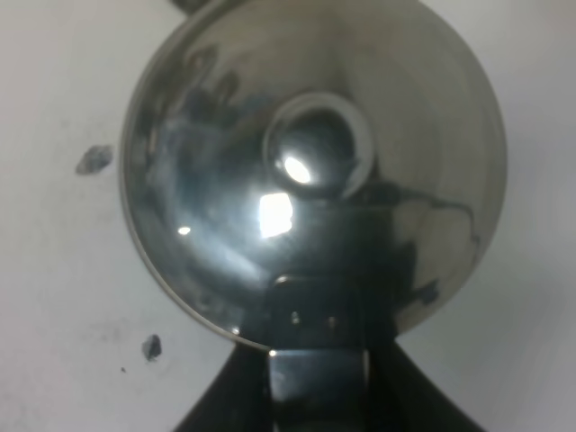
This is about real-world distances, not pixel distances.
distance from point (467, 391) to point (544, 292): 70 millimeters
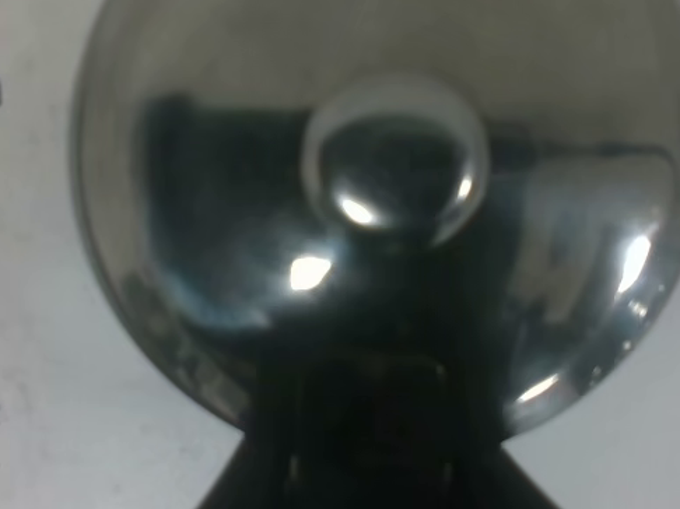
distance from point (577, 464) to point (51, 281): 124 millimeters
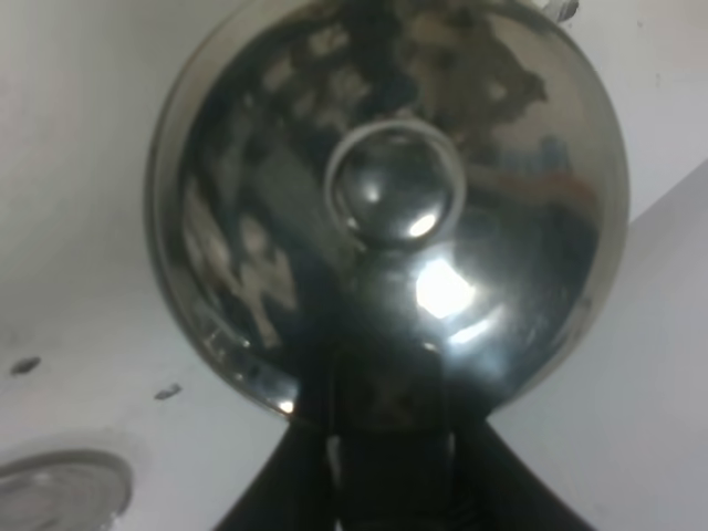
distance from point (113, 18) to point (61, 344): 132 millimeters
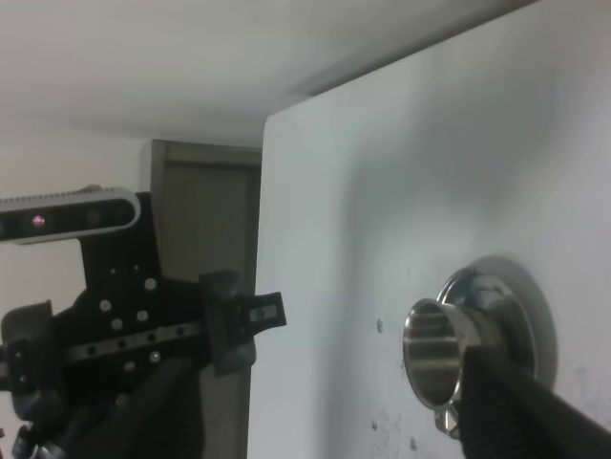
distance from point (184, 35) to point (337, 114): 160 millimeters
